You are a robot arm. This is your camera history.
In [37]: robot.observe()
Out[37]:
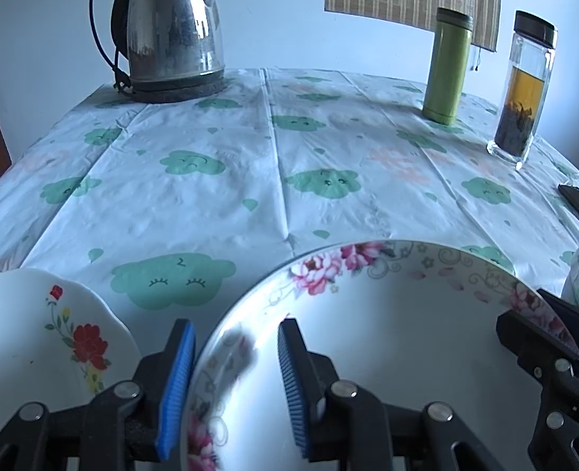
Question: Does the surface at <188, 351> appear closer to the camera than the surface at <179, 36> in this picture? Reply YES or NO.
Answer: YES.

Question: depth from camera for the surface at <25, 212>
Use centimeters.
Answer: Around 21.5 cm.

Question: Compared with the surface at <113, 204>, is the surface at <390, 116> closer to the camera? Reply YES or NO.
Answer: NO.

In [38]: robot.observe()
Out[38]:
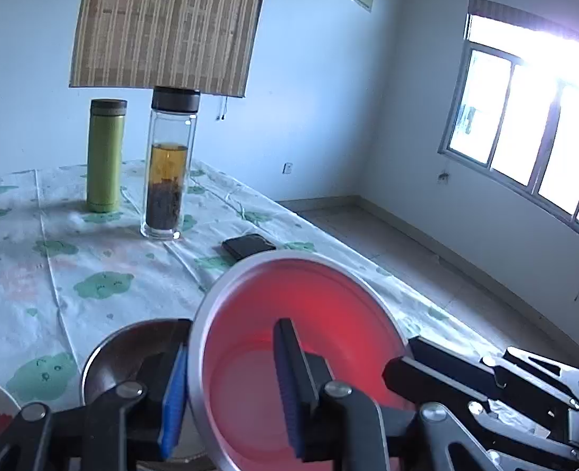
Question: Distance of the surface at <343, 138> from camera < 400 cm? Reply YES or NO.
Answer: YES.

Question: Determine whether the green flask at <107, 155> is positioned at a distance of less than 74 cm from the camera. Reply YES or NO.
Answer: YES.

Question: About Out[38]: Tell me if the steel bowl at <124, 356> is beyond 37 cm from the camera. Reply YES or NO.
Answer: NO.

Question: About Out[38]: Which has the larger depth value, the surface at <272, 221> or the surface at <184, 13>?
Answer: The surface at <184, 13>.

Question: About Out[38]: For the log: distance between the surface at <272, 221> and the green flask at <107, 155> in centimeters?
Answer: Around 31.3 cm.

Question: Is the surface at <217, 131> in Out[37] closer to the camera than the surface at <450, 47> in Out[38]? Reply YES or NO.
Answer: YES.

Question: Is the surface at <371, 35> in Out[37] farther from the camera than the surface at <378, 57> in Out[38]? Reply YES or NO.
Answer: NO.

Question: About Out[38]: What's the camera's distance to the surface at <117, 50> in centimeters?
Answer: Around 137.3 cm.

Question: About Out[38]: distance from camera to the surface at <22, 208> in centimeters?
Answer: Around 39.8 cm.

